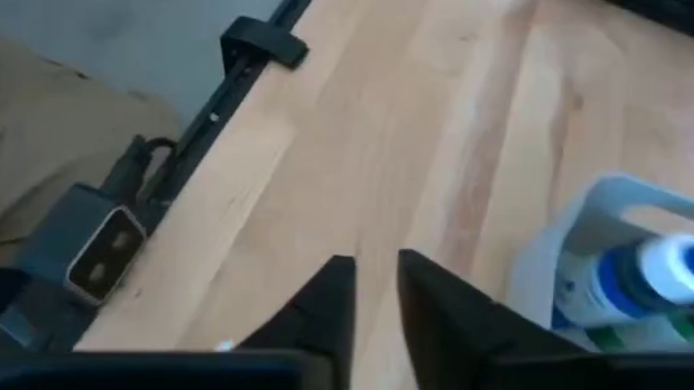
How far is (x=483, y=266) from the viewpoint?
10.64 inches

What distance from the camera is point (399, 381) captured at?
231mm

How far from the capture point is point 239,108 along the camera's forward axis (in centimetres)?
28.9

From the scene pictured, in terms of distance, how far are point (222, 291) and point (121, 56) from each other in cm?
122.7

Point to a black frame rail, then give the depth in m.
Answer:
(211, 118), 0.284 m

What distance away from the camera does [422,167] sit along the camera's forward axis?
0.295 metres

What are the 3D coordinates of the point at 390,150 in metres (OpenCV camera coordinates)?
(0.030, -0.031, 0.297)

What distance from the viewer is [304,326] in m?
0.065

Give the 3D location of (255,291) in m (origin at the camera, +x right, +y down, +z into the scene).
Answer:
(-0.052, 0.055, 0.237)

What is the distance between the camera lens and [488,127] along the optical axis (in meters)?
0.323

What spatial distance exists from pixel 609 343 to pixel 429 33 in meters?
0.263

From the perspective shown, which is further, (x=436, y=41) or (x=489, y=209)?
(x=436, y=41)

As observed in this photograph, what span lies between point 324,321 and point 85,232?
0.527ft

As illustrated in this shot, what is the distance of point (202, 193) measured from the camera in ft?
0.843

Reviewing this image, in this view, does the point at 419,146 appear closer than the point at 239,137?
No

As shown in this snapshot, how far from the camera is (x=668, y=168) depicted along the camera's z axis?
33.9 cm

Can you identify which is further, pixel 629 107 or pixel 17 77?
pixel 17 77

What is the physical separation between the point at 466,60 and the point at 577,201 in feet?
0.571
